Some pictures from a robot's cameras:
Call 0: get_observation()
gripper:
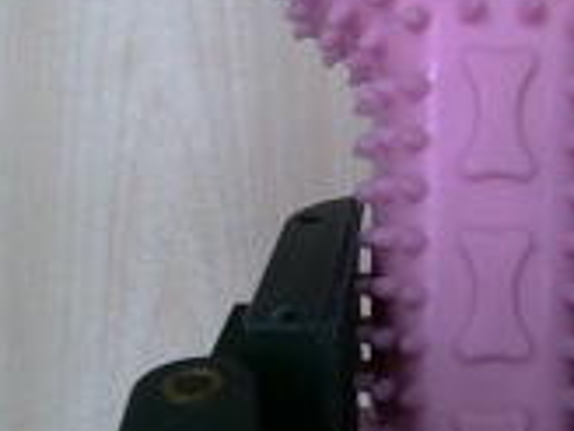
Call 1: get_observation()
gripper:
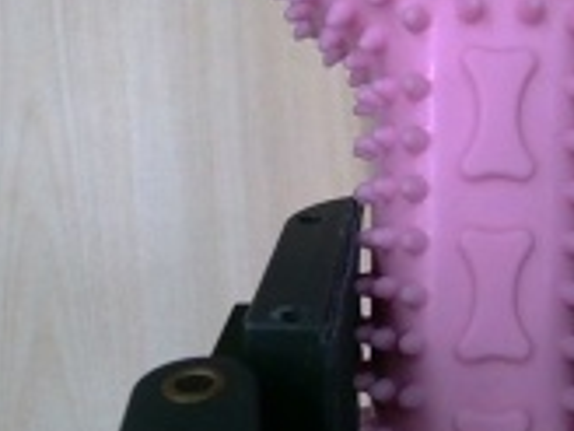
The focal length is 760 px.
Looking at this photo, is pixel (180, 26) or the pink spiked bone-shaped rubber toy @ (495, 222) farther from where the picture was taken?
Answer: pixel (180, 26)
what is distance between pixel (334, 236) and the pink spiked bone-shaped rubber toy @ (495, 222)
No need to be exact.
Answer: 0.02 meters
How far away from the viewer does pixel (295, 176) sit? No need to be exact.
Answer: 0.29 meters
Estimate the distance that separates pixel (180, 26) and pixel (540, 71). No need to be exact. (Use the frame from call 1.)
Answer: 0.25 meters
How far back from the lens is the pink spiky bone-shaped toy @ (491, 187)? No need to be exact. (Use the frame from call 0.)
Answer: 0.07 meters
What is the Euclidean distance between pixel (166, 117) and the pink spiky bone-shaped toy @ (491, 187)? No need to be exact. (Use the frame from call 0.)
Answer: 0.12 meters
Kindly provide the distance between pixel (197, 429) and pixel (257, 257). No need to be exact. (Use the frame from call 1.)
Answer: 0.22 meters
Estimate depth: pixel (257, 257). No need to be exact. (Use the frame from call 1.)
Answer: 0.28 meters
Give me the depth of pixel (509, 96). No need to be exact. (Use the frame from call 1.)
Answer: 0.07 meters
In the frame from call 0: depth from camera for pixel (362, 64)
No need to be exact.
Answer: 0.08 meters
